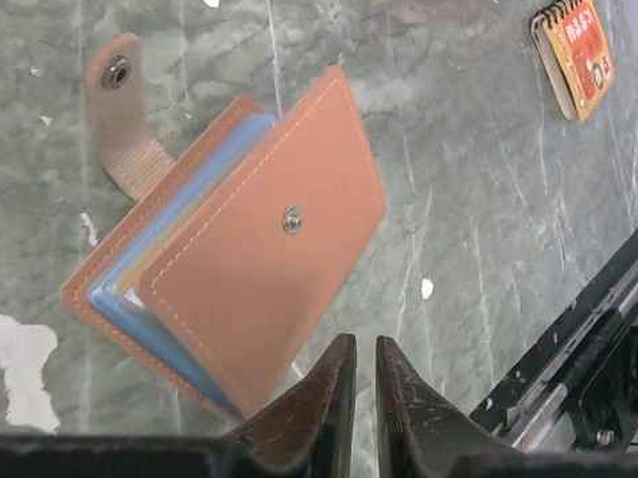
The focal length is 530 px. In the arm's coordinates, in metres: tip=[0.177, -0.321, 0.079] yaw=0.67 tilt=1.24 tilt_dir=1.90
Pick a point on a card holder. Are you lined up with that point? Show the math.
Card holder: pixel (257, 275)
Where the gripper would land if lowered straight down: (281, 361)
Error right in the picture ≈ -0.020 m
Error up in the picture ≈ 0.025 m
Picture right, in the arm's axes = (cos(yaw), sin(yaw)) = (cos(0.67), sin(0.67)) = (0.784, 0.621)
Picture up, in the arm's axes = (-sin(yaw), cos(yaw)) = (-0.621, 0.784)
Move = error right · picture right + error up · picture up = -0.020 · (0.784, 0.621) + 0.025 · (-0.621, 0.784) = (-0.031, 0.007) m
Goal = tip + move = (0.177, -0.321) + (-0.031, 0.007) = (0.146, -0.314) m
Length of the move = √((-0.031)² + 0.007²) = 0.032 m
Lined up (within 0.02 m)? 0.032 ≥ 0.02, so no
